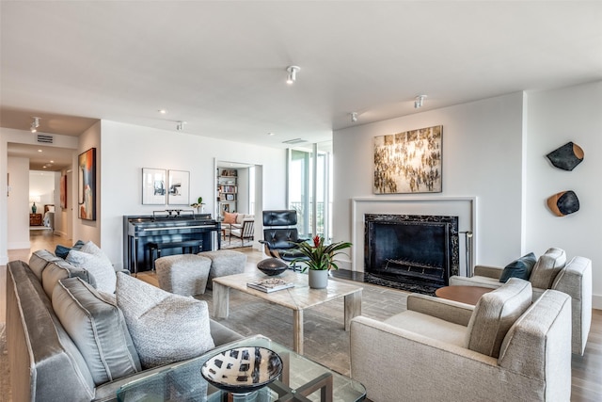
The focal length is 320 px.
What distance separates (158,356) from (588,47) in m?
3.95

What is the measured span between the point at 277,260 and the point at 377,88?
2.32 m

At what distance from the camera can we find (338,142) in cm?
588

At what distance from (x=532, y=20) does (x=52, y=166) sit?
41.8 feet

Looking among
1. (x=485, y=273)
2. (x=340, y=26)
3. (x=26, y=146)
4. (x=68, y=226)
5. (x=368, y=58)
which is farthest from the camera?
(x=68, y=226)

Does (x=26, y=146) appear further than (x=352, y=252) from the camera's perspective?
Yes

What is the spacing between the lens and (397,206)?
5.00m

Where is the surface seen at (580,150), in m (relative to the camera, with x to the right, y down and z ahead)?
(3.19, -0.58, 3.64)

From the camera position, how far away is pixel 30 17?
235 centimetres

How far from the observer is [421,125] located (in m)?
4.75

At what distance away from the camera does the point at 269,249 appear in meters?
5.32

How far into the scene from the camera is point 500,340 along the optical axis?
4.69 feet

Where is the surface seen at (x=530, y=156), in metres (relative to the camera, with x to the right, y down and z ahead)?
(2.85, -0.55, 3.98)

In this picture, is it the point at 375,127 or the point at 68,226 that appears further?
the point at 68,226

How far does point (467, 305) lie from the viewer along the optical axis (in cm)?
225

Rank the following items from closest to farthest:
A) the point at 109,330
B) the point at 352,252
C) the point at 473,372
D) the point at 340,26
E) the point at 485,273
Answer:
the point at 109,330 → the point at 473,372 → the point at 340,26 → the point at 485,273 → the point at 352,252

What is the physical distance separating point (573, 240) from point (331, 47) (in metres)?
3.54

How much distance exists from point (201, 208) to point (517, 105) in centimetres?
553

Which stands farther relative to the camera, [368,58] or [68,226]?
[68,226]

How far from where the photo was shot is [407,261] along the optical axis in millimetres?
4887

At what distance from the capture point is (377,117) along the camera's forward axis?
5023mm

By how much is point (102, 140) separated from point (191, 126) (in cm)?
146

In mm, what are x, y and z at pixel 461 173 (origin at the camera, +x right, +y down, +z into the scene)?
(2198, -374, 4379)
